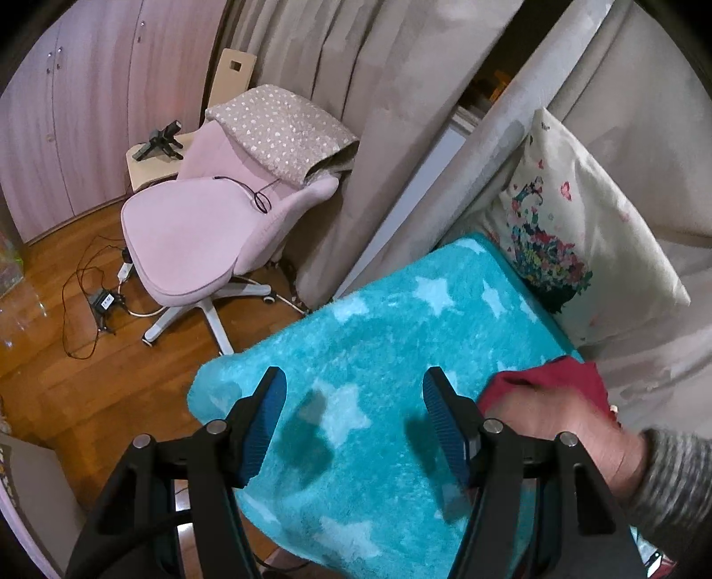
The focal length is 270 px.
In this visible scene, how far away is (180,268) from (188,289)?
0.06 metres

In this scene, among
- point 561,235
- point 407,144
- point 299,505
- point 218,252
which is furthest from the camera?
point 218,252

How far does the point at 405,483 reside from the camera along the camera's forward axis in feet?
0.59

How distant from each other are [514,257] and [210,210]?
747 mm

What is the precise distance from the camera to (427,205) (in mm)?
484

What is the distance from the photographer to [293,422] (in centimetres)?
18.0

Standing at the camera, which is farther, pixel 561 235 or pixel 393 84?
pixel 393 84

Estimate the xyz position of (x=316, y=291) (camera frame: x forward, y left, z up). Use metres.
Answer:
(0.999, 0.137, 0.025)

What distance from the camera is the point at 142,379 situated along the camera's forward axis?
0.71m

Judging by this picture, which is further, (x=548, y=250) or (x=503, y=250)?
(x=503, y=250)

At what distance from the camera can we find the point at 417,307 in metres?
0.29

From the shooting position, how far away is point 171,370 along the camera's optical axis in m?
0.77

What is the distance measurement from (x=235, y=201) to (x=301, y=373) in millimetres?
683

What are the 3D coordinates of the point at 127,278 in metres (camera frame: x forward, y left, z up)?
(0.854, 0.948, 0.081)

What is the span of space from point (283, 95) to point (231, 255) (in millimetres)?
616

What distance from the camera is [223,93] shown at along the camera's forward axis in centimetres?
79.4

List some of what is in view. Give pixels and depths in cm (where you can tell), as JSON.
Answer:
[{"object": "fluffy teal blanket", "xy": [399, 329], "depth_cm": 26.4}, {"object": "dark red cloth", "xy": [557, 381]}]

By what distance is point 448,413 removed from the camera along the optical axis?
83mm
